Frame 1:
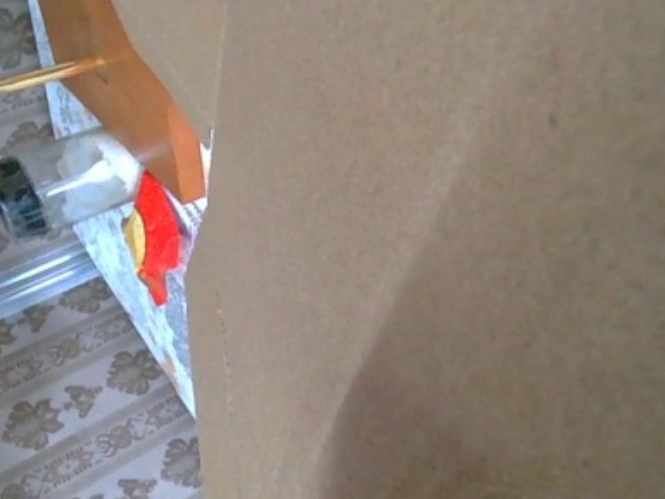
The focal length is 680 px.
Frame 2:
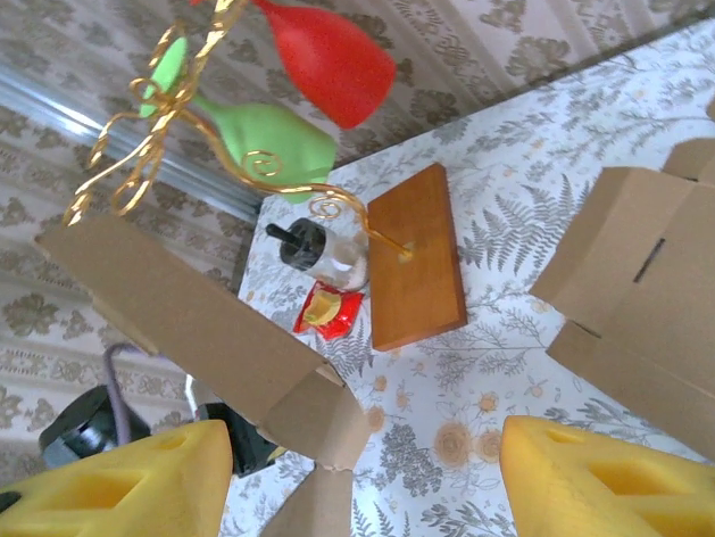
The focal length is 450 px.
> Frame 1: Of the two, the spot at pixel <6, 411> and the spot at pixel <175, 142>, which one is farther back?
Between the spot at pixel <6, 411> and the spot at pixel <175, 142>, the more distant from the lens is the spot at pixel <6, 411>.
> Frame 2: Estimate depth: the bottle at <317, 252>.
Along the camera's viewing axis, the bottle at <317, 252> is 533 mm out.
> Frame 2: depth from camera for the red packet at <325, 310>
The camera is separated from the red packet at <325, 310> by 583 mm.
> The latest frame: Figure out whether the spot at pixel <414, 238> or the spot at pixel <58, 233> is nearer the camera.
From the camera's viewpoint, the closer of the spot at pixel <58, 233> and the spot at pixel <414, 238> is the spot at pixel <58, 233>.
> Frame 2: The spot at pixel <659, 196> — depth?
Seen from the camera, the spot at pixel <659, 196> lies at a depth of 350 mm.
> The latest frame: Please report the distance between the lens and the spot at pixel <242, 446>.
The distance between the lens and the spot at pixel <242, 446> is 384 mm.
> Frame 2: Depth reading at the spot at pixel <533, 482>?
The camera is separated from the spot at pixel <533, 482> by 77 mm.
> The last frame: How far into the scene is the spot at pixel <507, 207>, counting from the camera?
The camera is separated from the spot at pixel <507, 207> by 473 mm.
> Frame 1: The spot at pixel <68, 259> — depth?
The depth of the spot at pixel <68, 259> is 918 mm.
